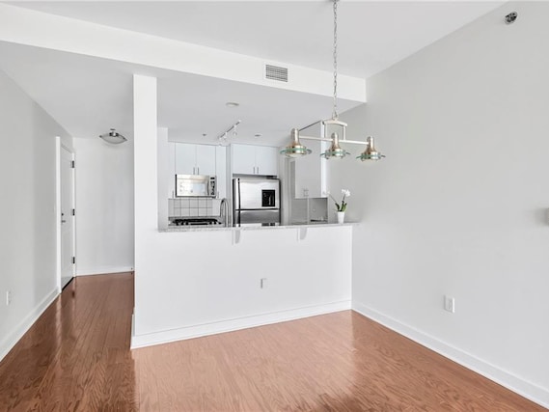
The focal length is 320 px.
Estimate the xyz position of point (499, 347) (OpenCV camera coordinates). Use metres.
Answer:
(1.55, 0.98, 2.19)

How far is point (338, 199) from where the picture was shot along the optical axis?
3.96m

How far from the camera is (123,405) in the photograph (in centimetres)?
193

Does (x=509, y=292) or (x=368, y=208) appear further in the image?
(x=368, y=208)

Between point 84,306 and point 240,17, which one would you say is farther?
point 84,306

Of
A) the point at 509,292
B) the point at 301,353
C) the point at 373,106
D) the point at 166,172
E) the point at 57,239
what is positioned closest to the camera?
the point at 509,292

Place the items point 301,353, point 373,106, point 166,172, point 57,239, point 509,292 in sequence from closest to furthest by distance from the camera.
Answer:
point 509,292, point 301,353, point 373,106, point 57,239, point 166,172

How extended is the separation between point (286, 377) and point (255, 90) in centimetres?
247

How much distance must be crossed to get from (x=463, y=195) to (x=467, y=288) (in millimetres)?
703

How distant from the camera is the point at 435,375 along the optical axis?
226cm

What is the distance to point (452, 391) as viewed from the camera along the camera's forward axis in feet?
6.79

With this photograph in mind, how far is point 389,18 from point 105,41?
209cm

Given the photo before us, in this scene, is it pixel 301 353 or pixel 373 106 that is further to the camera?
pixel 373 106

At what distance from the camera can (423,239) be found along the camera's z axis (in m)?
2.79

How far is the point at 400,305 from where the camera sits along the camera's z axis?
302cm

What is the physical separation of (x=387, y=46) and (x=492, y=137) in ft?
3.80

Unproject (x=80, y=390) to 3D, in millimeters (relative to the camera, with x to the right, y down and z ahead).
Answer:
(-1258, 1196, 2094)

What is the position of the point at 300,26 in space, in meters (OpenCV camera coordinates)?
(0.20, -1.35, 2.41)

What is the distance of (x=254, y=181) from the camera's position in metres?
5.71

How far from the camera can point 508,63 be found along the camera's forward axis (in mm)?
2124

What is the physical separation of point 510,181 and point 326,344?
187 centimetres

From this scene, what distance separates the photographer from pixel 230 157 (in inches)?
226

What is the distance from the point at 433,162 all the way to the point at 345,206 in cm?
123
